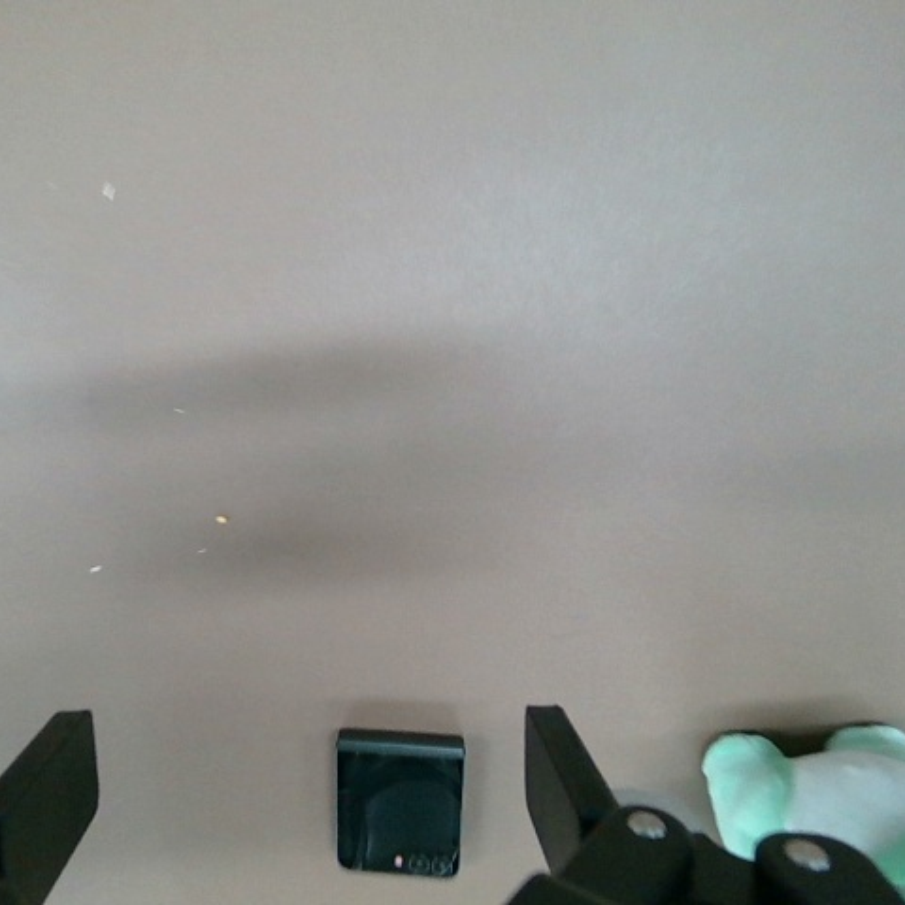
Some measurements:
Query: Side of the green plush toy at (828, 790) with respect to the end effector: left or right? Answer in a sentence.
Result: To center on the green plush toy at (828, 790), the arm must translate right.
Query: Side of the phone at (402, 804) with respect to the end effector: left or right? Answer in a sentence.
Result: To center on the phone at (402, 804), the arm must translate right.
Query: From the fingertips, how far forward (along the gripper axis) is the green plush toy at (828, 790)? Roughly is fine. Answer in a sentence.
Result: Projected onto the approach axis, the distance from the fingertips to the green plush toy at (828, 790) comes to 6 inches.
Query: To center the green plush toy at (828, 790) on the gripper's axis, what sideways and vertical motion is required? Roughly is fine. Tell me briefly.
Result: Shift 9 inches to the right and 4 inches down.
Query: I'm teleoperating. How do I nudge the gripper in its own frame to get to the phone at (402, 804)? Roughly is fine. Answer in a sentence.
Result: It's 1 inch to the right, 6 inches down and 9 inches forward in the gripper's frame.
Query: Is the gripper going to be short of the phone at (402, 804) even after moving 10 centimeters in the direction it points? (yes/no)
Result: Yes
